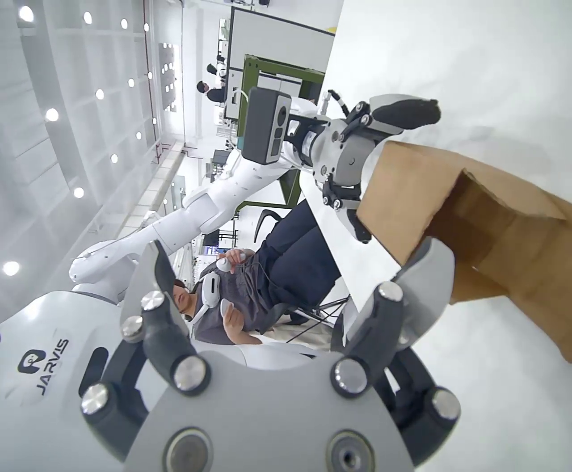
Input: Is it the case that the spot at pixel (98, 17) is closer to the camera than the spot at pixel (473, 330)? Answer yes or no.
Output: No.
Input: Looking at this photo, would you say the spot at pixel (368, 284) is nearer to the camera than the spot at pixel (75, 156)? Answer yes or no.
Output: Yes.
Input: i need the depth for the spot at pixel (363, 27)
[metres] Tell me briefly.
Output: The spot at pixel (363, 27) sits about 0.337 m away.
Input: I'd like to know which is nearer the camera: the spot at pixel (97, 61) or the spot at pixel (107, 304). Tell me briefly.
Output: The spot at pixel (107, 304), I think.
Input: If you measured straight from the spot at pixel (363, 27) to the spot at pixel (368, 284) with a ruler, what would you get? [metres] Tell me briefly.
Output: Best guess: 0.427 m.
